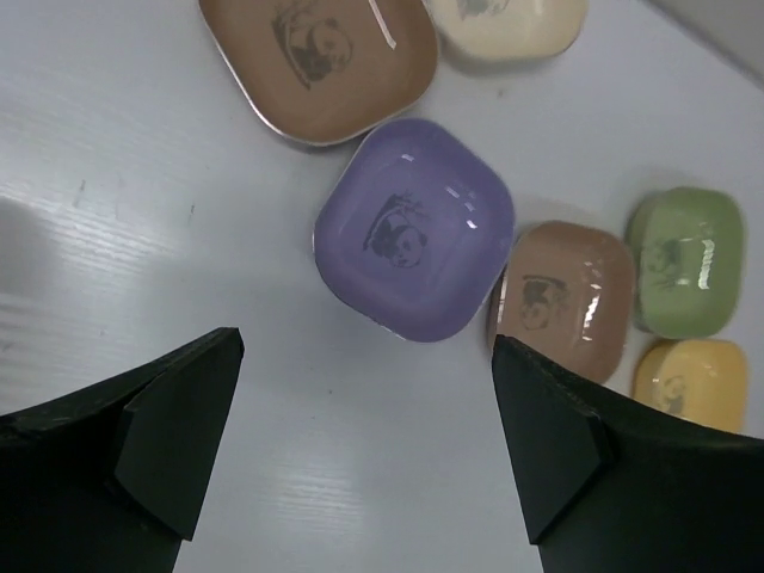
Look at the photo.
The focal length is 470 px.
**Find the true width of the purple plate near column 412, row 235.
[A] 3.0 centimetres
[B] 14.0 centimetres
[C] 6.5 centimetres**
B

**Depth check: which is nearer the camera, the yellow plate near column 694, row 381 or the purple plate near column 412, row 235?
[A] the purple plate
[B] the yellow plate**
A

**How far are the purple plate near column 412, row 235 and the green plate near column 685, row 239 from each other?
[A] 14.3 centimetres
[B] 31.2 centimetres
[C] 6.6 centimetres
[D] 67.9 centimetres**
B

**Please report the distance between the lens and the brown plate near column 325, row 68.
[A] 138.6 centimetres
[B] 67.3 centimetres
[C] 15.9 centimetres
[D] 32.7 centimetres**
D

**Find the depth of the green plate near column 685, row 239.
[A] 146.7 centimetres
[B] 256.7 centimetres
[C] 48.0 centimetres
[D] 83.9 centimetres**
C

